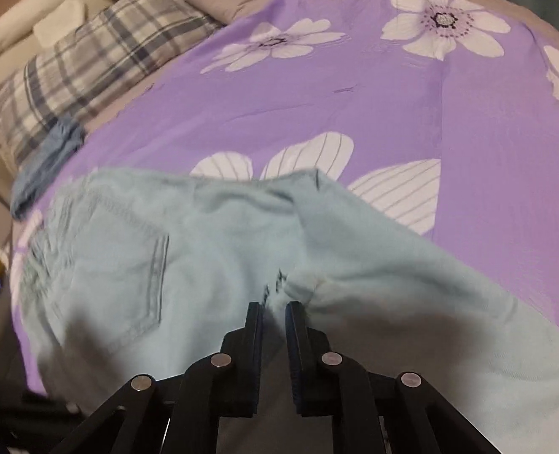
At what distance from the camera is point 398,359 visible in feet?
0.271

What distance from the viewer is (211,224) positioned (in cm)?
14.1

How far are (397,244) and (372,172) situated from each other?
72mm

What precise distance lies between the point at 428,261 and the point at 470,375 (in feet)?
0.171

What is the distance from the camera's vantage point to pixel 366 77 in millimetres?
237

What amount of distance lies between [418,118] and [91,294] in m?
0.271

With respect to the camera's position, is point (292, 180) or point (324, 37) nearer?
point (292, 180)

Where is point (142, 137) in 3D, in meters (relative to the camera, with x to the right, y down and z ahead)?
(-0.174, -0.118, 0.288)

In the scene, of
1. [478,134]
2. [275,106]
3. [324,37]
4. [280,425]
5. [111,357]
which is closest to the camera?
[280,425]

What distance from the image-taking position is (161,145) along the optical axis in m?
0.254

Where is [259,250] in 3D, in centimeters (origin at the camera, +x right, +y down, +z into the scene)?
(-1.0, 1.2, 13.0)

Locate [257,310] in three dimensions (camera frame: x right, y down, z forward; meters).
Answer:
(-0.009, 0.034, 0.103)

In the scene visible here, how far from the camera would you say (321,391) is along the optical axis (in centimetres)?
6.1

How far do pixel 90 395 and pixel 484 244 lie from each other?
23.7 centimetres

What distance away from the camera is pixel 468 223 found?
0.384 ft

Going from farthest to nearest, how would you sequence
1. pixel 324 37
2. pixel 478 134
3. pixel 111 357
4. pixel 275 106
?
1. pixel 324 37
2. pixel 275 106
3. pixel 478 134
4. pixel 111 357

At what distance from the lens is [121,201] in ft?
0.505

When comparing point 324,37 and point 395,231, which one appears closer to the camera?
point 395,231

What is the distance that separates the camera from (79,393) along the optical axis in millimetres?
95

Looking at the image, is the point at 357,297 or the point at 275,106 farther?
the point at 275,106

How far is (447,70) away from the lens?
218mm

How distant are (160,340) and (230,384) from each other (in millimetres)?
67
